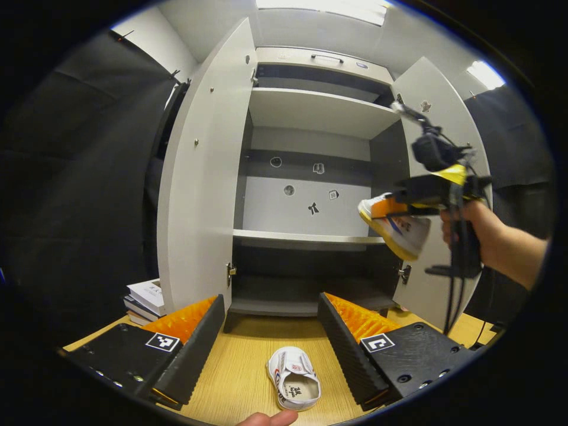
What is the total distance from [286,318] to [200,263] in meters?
0.43

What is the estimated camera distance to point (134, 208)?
1.975 ft

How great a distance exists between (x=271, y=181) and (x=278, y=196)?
2.54 inches

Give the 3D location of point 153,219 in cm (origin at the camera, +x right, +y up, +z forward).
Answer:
(-60.6, -3.1, 73.1)

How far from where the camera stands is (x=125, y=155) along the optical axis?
53.1 cm

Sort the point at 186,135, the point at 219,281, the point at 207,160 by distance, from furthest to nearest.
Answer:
the point at 219,281 → the point at 207,160 → the point at 186,135

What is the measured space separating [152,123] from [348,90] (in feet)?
2.78

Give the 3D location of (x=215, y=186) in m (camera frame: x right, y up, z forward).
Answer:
(-0.101, 0.045, 0.265)

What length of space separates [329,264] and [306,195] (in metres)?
0.29

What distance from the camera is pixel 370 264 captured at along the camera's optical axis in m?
0.58

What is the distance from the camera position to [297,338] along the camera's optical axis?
15.84 inches

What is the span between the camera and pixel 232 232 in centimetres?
38.0

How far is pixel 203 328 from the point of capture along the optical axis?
89 mm

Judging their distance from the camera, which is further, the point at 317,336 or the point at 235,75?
the point at 317,336

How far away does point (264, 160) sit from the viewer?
63.5 centimetres

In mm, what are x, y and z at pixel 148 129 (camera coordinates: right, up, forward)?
(-615, 442, 622)

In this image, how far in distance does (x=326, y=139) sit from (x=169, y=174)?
62.9 cm

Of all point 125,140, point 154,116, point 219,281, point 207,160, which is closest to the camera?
point 207,160

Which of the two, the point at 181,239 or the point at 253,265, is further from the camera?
the point at 253,265

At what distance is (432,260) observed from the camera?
0.936 feet

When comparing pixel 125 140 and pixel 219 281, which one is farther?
pixel 125 140

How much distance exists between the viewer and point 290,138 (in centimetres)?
63.6

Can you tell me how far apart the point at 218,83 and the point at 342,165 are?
1.827 ft
